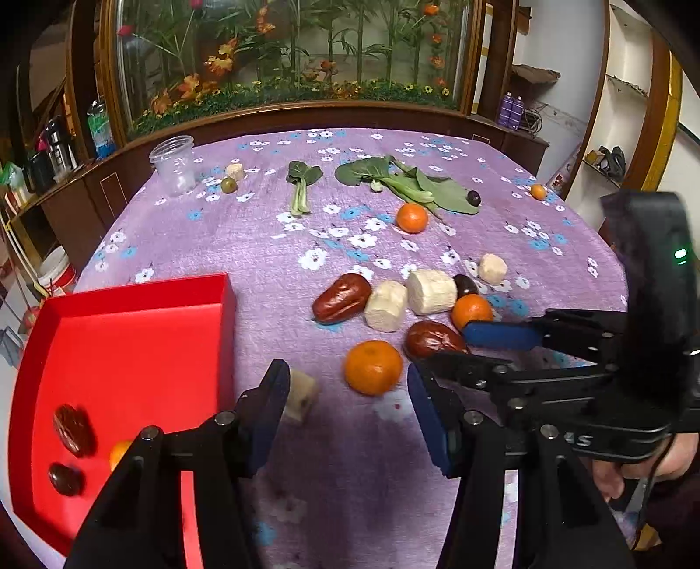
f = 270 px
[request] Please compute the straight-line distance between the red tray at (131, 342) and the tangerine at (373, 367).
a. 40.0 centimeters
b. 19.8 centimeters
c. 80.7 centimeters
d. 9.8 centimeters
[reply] b
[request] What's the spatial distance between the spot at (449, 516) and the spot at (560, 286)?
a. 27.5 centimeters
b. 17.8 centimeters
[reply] a
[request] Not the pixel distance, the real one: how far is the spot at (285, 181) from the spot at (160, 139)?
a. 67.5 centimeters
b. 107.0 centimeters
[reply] b
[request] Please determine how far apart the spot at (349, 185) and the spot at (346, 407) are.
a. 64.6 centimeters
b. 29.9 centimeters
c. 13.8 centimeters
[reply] b
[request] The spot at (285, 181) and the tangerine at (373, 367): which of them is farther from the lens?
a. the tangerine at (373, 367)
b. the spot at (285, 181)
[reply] b
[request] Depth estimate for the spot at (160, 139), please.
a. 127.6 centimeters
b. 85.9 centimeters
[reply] b
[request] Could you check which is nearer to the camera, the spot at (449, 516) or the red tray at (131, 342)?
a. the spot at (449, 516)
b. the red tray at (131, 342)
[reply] a
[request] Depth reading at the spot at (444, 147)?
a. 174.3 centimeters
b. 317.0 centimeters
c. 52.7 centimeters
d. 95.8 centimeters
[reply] c
